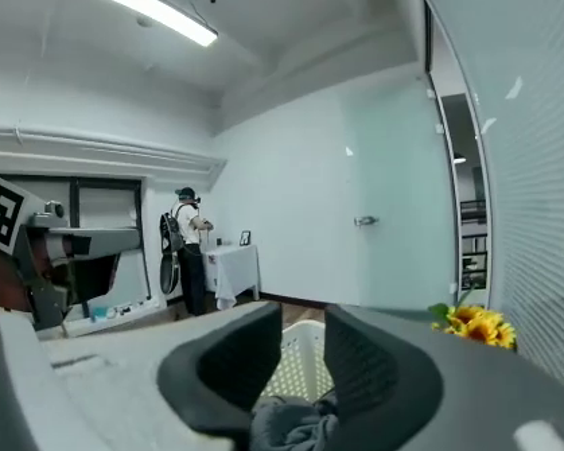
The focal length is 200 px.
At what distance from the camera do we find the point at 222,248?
111.37 inches

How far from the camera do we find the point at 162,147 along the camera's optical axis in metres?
2.287

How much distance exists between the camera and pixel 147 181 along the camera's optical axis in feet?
8.622

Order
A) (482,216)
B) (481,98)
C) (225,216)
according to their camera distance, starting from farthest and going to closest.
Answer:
(225,216) → (482,216) → (481,98)

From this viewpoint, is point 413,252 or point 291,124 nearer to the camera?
point 413,252

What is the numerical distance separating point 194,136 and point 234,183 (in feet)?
3.708

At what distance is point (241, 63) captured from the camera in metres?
2.582

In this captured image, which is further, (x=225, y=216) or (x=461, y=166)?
(x=225, y=216)

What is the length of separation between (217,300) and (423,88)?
3.178 meters

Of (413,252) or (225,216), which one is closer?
(413,252)

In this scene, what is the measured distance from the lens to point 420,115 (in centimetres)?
146.2

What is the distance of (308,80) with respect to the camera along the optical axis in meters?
2.151

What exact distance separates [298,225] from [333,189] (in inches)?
24.29

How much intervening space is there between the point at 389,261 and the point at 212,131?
11.326 feet

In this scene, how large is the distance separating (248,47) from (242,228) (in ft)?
8.348

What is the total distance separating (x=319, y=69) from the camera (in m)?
2.052

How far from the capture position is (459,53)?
1.757 ft

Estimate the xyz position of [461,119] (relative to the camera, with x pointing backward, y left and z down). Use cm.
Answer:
(-125.9, -158.7, -92.4)

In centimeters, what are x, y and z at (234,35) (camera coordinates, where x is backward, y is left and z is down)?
(-192.0, 66.0, -235.5)

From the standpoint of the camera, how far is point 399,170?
65.54 inches

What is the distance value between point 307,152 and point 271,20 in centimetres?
183.8

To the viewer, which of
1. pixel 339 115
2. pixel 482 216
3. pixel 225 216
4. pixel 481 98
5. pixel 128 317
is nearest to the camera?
pixel 481 98

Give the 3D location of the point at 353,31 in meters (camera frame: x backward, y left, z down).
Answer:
(-1.732, -0.819, -2.345)
